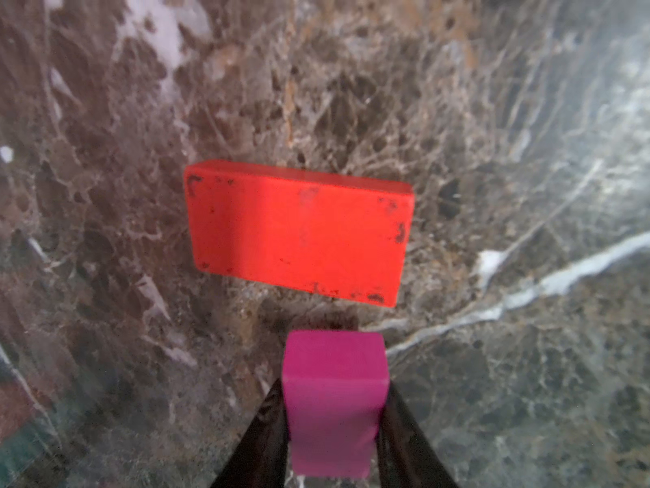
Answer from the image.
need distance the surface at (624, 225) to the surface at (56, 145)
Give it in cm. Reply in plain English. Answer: 18 centimeters
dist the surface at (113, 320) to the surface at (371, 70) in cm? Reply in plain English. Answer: It comes to 14 centimeters.
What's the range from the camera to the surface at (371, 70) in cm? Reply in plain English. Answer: Looks like 7 centimeters.
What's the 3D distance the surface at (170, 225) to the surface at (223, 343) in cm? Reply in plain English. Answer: The distance is about 5 centimeters.
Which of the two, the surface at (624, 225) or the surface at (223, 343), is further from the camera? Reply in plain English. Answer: The surface at (223, 343), I'd say.
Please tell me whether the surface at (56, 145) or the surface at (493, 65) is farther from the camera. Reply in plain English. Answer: The surface at (56, 145), it's more distant.
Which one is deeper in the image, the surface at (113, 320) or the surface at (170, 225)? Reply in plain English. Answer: The surface at (113, 320) is further away.
